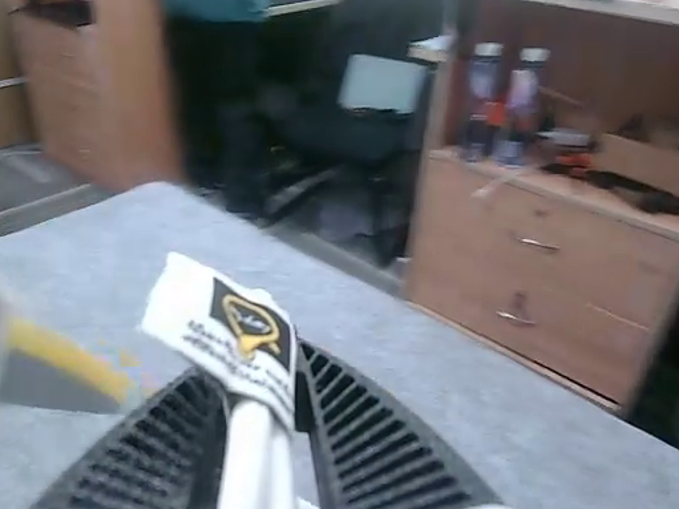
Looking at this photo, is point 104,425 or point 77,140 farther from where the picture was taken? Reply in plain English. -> My answer is point 77,140.
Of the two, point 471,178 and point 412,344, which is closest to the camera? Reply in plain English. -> The nearer one is point 412,344.
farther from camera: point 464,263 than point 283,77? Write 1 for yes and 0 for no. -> 0
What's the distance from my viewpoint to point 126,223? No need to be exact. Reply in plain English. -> Its depth is about 664mm.
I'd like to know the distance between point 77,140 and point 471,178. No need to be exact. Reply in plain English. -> I'd say 1393mm.
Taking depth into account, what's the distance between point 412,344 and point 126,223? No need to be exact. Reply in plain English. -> roughly 345mm
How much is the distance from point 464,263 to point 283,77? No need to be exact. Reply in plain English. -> Estimated: 1072mm.
